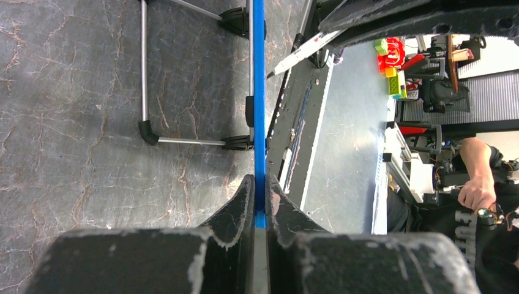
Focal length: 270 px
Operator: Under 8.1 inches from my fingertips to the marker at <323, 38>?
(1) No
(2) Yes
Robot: (2) Yes
